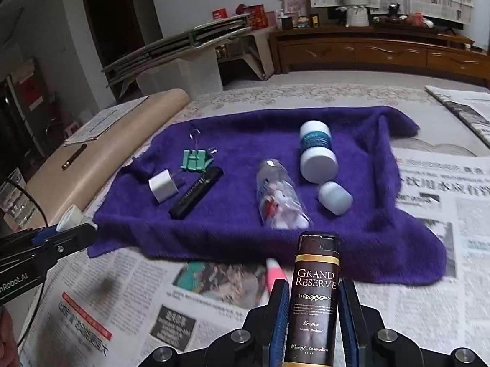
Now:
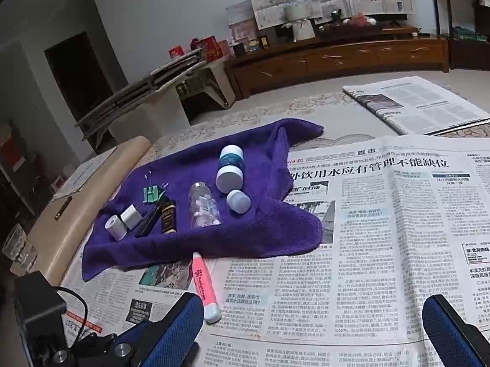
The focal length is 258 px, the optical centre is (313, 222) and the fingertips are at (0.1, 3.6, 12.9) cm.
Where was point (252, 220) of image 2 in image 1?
[376, 235]
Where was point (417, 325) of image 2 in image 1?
out of view
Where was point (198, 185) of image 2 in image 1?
[272, 164]
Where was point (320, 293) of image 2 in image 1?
[446, 340]
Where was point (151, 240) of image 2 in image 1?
[204, 229]
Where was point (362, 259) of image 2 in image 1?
[487, 302]
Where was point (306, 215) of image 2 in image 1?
[433, 237]
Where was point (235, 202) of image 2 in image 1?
[335, 200]
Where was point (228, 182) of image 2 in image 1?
[322, 170]
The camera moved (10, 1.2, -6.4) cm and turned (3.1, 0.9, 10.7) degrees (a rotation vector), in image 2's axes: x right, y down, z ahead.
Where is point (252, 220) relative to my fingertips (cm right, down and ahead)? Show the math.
Same point in image 1: (376, 235)
Lens distortion: small
Corrected for the turn = (376, 235) rotated by (-3.1, -0.9, -10.7) degrees = (375, 237)
Shift in x = 375 - 252 = 123 px
Pixels from centre = 375 - 313 = 62 px
Depth = (focal length · move right - pixels from centre · move ahead) / shift = (258 · 10 - 62 · (-6.4)) / 123 = (2580 - (-396.8)) / 123 = 2976.8 / 123 = 24.2 cm
Right of the camera = (x - centre x) · depth / focal length = (252 - 313) · 24.2 / 258 = -5.7 cm
Down from the camera = (y - centre y) · depth / focal length = (220 - 222) · 24.2 / 258 = -0.2 cm
From the fingertips = (right, down, depth) - fingertips = (-5.7, -0.2, 24.2) - (0.1, 3.6, 12.9) = (-5.8, -3.8, 11.3) cm
Between the fingers? no
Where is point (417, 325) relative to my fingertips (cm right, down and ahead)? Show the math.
Same point in image 1: out of view, so can't triangulate
Estimated depth ≈ 17.0 cm
Right of the camera ≈ 7.8 cm
Down from the camera ≈ 7.7 cm
From the fingertips = (right, down, depth) - fingertips = (7.8, 7.7, 17.0) - (0.1, 3.6, 12.9) = (7.7, 4.1, 4.1) cm
Between the fingers? no
